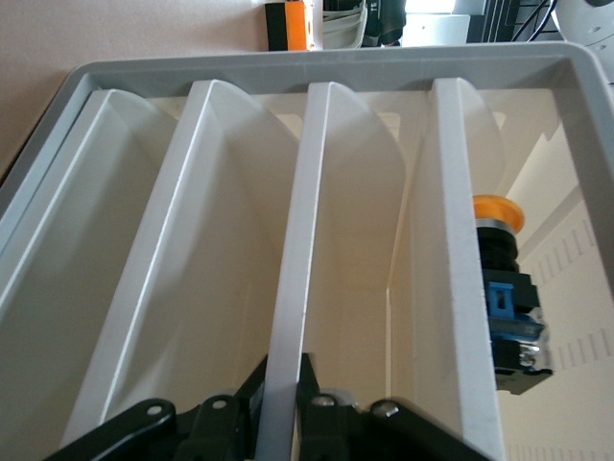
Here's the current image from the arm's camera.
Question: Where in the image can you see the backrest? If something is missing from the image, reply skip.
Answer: skip

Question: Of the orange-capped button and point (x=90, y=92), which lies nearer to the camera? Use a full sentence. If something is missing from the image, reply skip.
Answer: Between point (x=90, y=92) and the orange-capped button, the nearer to the camera turns out to be the orange-capped button.

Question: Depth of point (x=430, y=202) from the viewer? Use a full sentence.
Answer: In this image, the depth of point (x=430, y=202) is roughly 0.188 meters.

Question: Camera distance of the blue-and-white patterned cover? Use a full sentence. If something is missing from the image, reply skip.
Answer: skip

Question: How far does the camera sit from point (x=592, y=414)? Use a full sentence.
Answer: The distance from the camera to point (x=592, y=414) is 0.157 meters.

